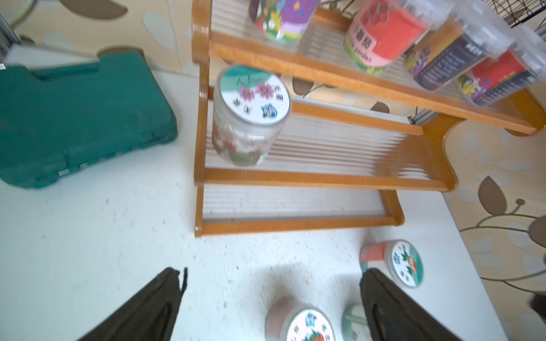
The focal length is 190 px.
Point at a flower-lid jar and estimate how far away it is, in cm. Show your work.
Pixel: (253, 101)
Edges: (213, 109), (283, 125)
Size in the image = sqrt((283 - 213)**2 + (125 - 109)**2) = 72 px
Physical size ~ 7.4 cm
Distance = focal length * physical size / size in the image = 190 * 7.4 / 72 = 19.5 cm
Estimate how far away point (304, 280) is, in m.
0.38
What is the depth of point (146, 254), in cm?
31.1
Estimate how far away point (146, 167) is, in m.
0.36
